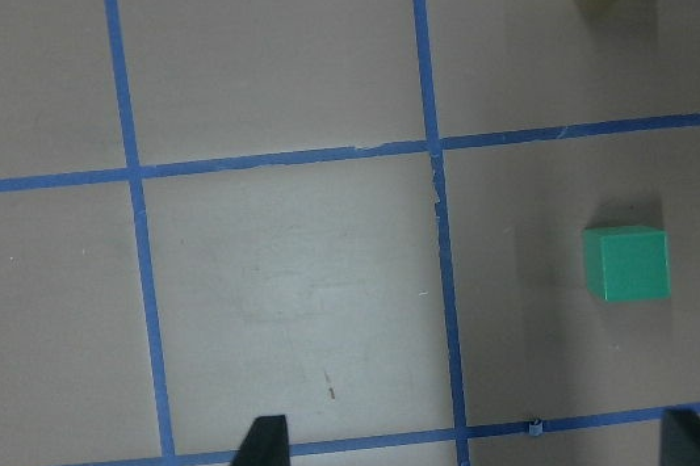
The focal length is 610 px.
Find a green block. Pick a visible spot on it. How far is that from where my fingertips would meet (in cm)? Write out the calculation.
Where the fingertips would meet: pixel (469, 425), depth ≈ 16.0 cm
Green block: pixel (627, 263), depth ≈ 44.3 cm
Ahead = object depth - fingertip depth = 44.3 - 16.0 = 28.3 cm
Right of the fingertips ≈ 13.6 cm
Down from the fingertips ≈ -1.7 cm
Distance = √(ahead² + right² + down²) = √(28.3² + 13.6² + (-1.7)²) = 31.4 cm
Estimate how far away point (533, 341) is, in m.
0.496
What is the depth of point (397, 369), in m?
0.496
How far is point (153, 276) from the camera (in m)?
0.487
